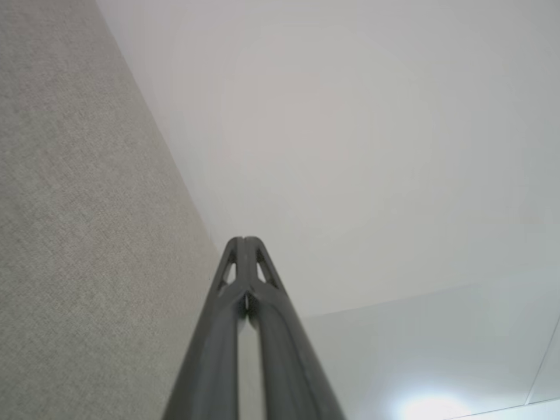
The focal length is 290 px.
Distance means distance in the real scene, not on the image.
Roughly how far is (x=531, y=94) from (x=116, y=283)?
0.727 metres

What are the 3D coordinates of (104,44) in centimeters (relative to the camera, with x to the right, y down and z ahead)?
(-20.4, -19.5, 30.5)

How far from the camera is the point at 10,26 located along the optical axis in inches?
6.99

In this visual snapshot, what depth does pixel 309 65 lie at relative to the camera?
527mm

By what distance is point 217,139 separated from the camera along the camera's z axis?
601 millimetres

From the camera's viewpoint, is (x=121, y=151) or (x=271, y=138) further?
(x=271, y=138)

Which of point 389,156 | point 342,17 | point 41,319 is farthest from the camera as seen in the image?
point 389,156

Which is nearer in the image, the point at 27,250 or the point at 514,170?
the point at 27,250

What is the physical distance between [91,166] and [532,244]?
2.966ft

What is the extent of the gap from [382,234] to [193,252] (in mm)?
517

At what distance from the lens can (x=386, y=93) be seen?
55.6 centimetres

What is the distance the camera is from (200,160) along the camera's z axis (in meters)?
0.626

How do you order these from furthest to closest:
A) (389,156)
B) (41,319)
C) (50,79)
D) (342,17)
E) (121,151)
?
(389,156) → (342,17) → (121,151) → (50,79) → (41,319)

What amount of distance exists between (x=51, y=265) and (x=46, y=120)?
4.31 inches

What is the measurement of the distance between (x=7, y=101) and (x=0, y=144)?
34mm

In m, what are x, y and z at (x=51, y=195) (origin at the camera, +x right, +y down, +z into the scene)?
(-0.159, -0.010, 0.181)

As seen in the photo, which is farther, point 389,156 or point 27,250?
point 389,156

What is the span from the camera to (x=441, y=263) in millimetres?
753

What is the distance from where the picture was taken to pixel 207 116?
57.4cm

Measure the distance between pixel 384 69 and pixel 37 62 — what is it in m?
0.523

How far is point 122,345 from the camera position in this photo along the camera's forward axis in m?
0.212

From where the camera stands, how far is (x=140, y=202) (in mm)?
286

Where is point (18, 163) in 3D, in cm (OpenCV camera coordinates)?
(-16.7, -3.0, 16.2)
